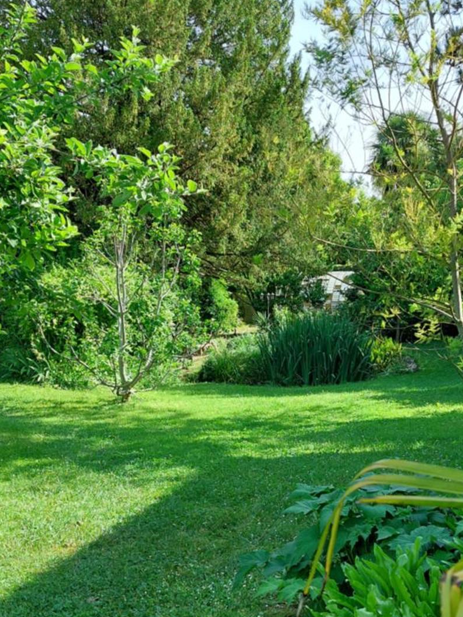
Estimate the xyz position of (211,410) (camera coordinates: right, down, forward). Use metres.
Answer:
(-0.27, 1.39, 9.37)

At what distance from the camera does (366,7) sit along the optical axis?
5952 mm

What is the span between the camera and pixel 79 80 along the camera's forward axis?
225 inches

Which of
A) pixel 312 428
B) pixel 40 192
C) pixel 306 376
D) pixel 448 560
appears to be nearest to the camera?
pixel 448 560

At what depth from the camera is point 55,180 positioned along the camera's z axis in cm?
525

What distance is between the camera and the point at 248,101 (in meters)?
22.1

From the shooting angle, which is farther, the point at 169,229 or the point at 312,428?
the point at 169,229

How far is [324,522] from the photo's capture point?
9.00 ft

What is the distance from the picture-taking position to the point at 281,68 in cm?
2300

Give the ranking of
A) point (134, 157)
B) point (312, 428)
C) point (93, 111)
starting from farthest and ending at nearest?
1. point (93, 111)
2. point (312, 428)
3. point (134, 157)

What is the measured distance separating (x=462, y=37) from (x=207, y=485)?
4.26 m

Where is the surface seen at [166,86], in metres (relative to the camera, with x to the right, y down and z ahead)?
(-1.70, -5.90, 19.73)

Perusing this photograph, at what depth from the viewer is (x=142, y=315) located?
36.8 feet

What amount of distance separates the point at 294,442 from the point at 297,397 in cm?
322

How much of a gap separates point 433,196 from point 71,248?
10.6 m

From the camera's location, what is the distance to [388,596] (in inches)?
90.7

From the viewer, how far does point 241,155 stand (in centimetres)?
2127

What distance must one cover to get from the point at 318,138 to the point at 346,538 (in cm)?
496

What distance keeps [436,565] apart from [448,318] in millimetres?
4654

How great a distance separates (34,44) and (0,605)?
19.0 m

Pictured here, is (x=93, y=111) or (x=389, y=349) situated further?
(x=93, y=111)

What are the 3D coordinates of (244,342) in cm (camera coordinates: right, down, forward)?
(27, 68, 1364)

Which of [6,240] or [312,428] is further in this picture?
[312,428]
